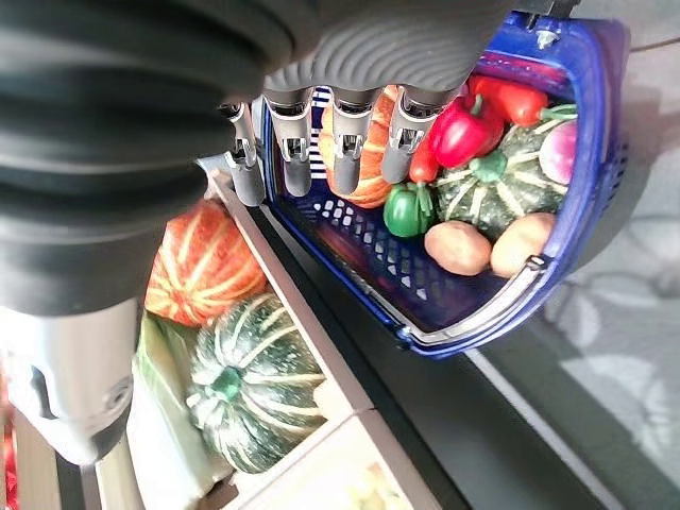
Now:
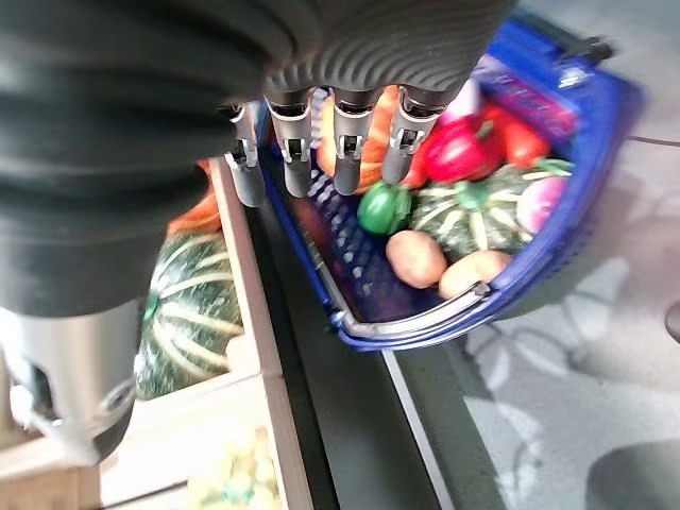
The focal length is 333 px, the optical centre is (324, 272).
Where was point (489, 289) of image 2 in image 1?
[543, 261]
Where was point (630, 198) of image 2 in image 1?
[651, 106]
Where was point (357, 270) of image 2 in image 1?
[405, 279]
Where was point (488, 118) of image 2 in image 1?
[476, 92]
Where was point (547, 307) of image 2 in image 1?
[612, 245]
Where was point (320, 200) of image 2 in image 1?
[345, 225]
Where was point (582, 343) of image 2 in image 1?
[664, 266]
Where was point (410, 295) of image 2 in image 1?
[466, 286]
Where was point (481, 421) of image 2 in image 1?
[590, 381]
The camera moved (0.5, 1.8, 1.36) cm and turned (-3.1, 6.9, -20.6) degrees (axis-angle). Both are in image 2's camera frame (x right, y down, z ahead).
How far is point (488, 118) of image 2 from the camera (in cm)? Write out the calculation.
In image 1: (476, 92)
Lens distortion: small
Without the rotation = (476, 92) rotated by (3.1, -6.9, 20.6) degrees = (488, 136)
Shift in y = 136 - 118 = 18 px
Pixels from centre = 136 - 272 = -136 px
Depth = (focal length × move down - pixels from centre × move ahead) / shift = (333 × 1.8 - (-136) × 1.36) / 18 = (599.4 - (-184.96)) / 18 = 784.36 / 18 = 43.6 cm
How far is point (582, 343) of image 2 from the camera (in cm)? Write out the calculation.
In image 1: (664, 266)
Lens distortion: small
Without the rotation = (664, 266) rotated by (3.1, -6.9, 20.6) degrees = (576, 350)
Shift in y = 350 - 343 = 7 px, too small to triangulate
Depth by eye ≈ 53.3 cm
